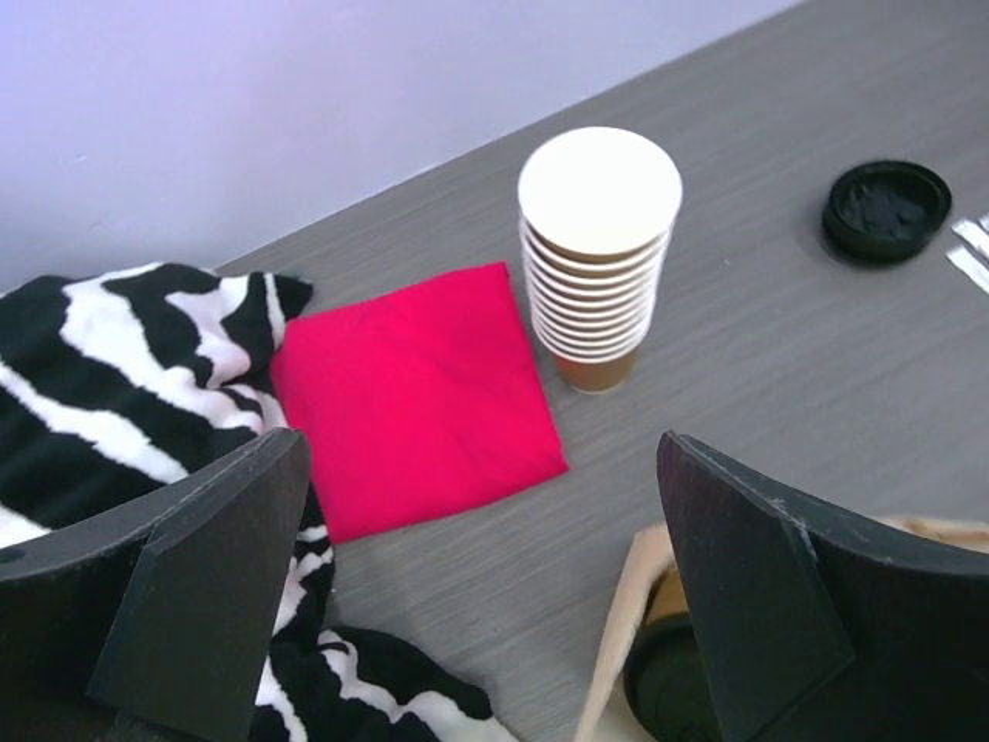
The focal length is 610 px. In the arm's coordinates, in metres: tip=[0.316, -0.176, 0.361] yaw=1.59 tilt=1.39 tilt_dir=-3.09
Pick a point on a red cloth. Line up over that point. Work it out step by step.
Red cloth: pixel (410, 387)
Going straight down, the gripper lands at: (570, 625)
Error right in the image ≈ -0.123 m
Error up in the image ≈ 0.191 m
Image right, in the arm's axes = (cos(yaw), sin(yaw)) = (cos(1.59), sin(1.59)) = (-0.019, 1.000)
Image up, in the arm's axes = (-sin(yaw), cos(yaw)) = (-1.000, -0.019)
Move = error right × image right + error up × image up = -0.123 × (-0.019, 1.000) + 0.191 × (-1.000, -0.019) = (-0.189, -0.127) m
New position = tip + move = (0.316, -0.176) + (-0.189, -0.127) = (0.127, -0.303) m
Length of the move = √((-0.189)² + (-0.127)²) = 0.228 m
Lined up before the move (within 0.02 m)? 0.228 ≥ 0.02, so no
